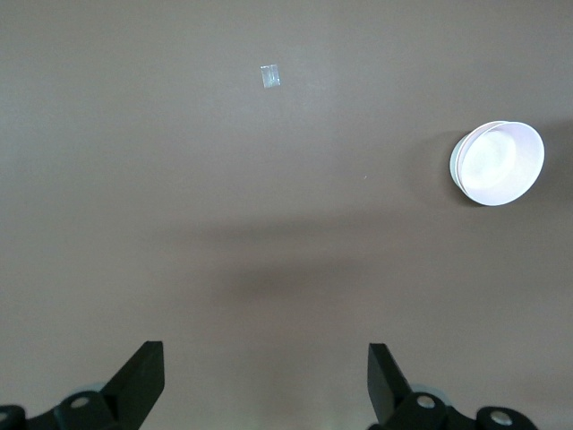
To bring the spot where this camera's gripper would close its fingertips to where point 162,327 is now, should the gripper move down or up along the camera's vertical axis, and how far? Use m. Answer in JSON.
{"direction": "down", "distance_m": 0.126}

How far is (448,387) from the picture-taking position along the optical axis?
626 mm

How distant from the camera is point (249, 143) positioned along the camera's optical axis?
20.96 inches

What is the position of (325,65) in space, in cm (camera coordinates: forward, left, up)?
(50.9, -5.3, 22.5)

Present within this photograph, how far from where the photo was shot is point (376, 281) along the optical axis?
582 mm

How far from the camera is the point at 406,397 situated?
11.0 cm

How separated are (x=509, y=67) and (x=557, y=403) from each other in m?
0.600

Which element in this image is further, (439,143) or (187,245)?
(187,245)

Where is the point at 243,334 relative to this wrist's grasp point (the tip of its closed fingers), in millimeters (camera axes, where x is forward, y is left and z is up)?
(440, 70, -139)

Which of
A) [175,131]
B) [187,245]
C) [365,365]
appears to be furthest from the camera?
[365,365]

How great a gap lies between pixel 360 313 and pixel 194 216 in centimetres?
32.3

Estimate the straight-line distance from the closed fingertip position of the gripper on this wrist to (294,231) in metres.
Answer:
0.401

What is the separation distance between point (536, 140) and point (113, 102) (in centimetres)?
61.9

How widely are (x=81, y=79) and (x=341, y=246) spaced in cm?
47.2

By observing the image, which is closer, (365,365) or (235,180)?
(235,180)

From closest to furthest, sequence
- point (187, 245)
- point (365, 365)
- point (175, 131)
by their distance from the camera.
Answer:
point (175, 131) → point (187, 245) → point (365, 365)

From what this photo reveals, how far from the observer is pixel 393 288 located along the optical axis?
23.02 inches

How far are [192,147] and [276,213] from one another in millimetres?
166

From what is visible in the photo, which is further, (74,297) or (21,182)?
(74,297)

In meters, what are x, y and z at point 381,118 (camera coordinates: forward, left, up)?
(0.525, -0.140, 0.152)

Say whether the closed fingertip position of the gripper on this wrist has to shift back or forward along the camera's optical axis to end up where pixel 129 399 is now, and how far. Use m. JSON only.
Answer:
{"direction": "back", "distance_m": 0.046}

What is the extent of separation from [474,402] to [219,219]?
22.44 inches

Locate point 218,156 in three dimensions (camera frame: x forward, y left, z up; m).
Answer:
(0.536, 0.110, 0.097)

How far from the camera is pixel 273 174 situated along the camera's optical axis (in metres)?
0.543

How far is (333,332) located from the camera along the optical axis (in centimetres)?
60.3

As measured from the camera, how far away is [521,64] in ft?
1.668

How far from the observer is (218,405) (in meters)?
0.635
